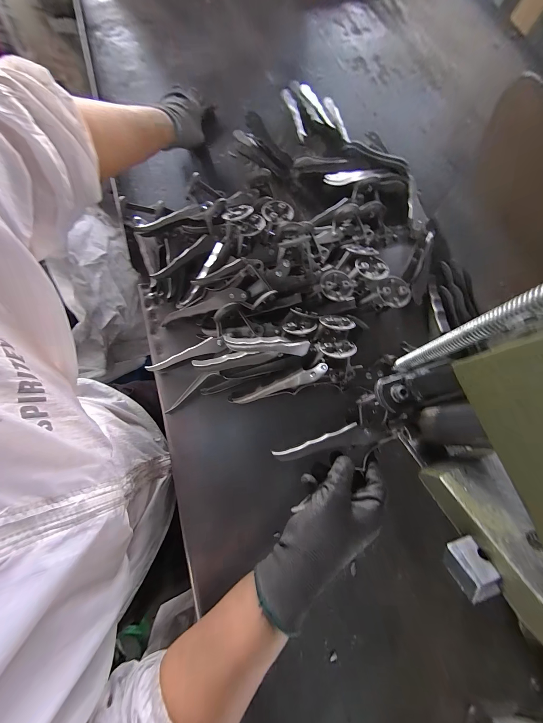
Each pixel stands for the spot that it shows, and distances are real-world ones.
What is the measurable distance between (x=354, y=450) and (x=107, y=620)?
0.266 meters

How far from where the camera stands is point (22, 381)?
0.575 ft

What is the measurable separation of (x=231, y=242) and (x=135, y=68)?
1.714 feet

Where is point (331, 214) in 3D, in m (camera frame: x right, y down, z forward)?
(0.106, -0.259, 0.429)

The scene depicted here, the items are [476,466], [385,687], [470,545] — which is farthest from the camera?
[385,687]

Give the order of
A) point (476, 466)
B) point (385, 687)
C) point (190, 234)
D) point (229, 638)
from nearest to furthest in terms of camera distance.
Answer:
point (476, 466) → point (229, 638) → point (385, 687) → point (190, 234)

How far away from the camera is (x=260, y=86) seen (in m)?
0.533

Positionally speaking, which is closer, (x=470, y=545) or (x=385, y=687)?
(x=470, y=545)

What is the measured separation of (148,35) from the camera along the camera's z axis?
57.3 centimetres

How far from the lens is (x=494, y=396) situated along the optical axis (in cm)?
10.0

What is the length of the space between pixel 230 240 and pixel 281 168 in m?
0.227

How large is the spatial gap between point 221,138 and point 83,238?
510 mm

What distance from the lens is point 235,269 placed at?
1.166 ft

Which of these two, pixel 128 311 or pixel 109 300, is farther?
pixel 128 311

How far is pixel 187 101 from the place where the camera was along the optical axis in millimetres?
405

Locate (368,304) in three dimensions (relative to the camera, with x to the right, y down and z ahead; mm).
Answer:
(140, -83, 352)

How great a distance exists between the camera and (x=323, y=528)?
0.723 ft

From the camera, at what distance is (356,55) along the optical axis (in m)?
0.595

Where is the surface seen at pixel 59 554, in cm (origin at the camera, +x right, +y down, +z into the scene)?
(-13.5, 12.4, 15.7)

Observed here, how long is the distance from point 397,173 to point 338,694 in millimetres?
754

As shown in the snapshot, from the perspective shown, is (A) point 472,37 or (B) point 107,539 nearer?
(B) point 107,539

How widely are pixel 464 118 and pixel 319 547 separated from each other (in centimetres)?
85.6

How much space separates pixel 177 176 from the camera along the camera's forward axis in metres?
0.470
